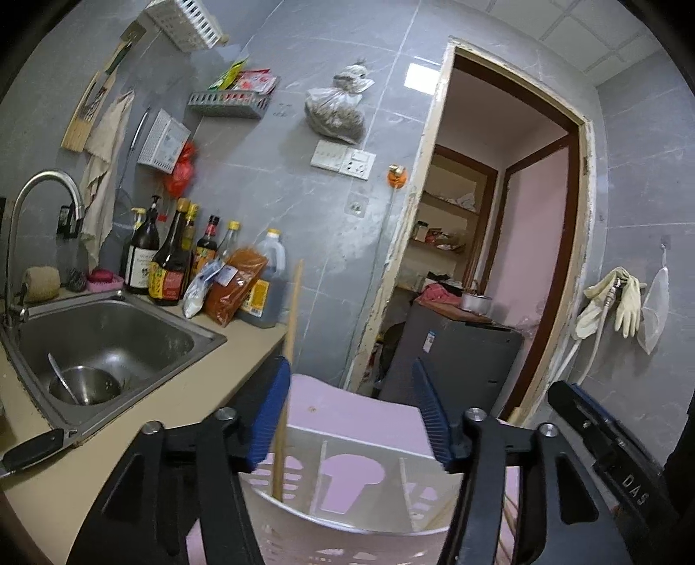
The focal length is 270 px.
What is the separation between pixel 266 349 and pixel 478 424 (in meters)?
0.537

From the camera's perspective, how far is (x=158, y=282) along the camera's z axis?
526 mm

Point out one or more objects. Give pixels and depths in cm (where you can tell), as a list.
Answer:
- white utensil holder [347, 513]: 17.3 cm
- sink [108, 339]

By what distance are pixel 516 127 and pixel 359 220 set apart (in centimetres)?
177.9

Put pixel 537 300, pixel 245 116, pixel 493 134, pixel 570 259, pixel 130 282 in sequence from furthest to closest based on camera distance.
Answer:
1. pixel 493 134
2. pixel 537 300
3. pixel 570 259
4. pixel 245 116
5. pixel 130 282

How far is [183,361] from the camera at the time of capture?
37.4cm

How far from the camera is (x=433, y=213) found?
2.061 meters

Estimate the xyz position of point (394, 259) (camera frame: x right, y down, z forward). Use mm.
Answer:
(131, -96, 750)

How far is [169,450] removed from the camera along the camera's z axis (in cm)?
5.8

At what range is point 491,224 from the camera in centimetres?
186.0

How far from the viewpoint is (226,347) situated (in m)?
0.491

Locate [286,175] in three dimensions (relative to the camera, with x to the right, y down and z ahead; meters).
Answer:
(-0.181, -0.344, 0.712)

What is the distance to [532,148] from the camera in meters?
1.357

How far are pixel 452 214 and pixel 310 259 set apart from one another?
68.41 inches

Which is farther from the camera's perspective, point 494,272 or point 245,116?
point 494,272

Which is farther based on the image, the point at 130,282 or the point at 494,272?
the point at 494,272

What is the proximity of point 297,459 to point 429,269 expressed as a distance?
6.804 ft

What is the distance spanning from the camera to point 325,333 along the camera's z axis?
0.769 metres
